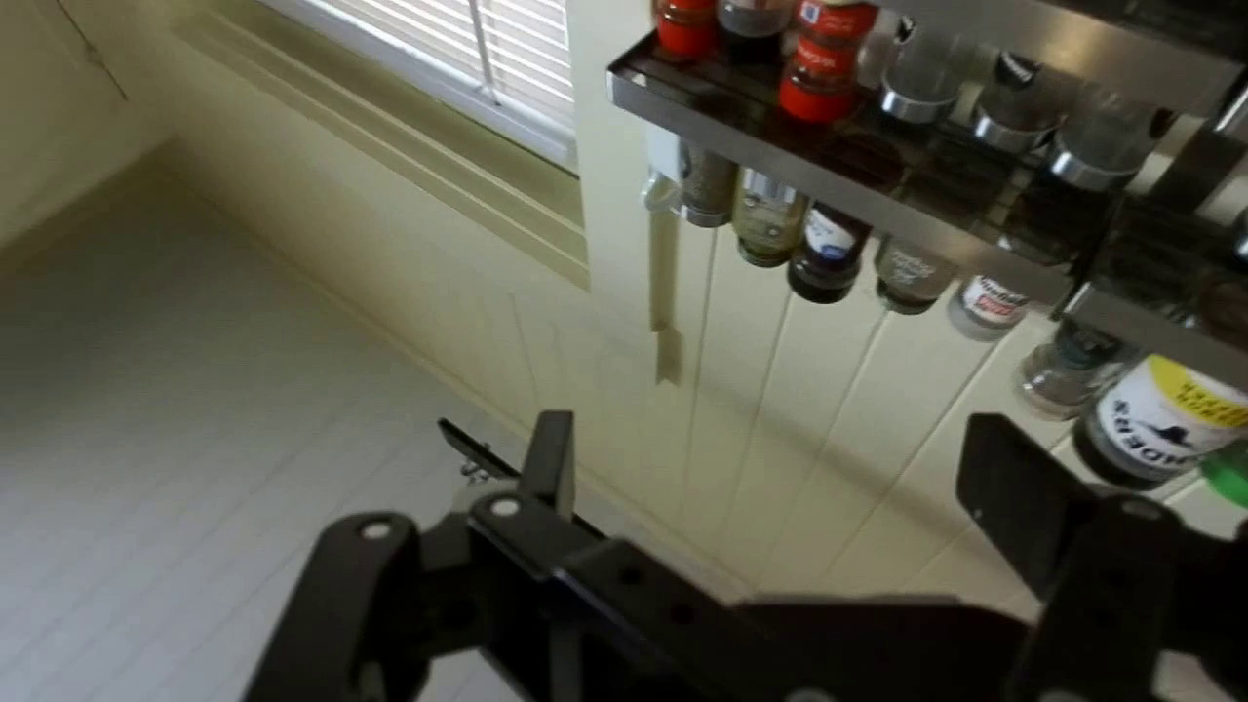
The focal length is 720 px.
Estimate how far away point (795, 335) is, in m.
0.69
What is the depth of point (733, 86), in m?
0.47
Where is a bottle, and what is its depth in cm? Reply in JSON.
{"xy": [1167, 415], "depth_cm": 40.6}
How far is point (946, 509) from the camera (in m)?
0.75
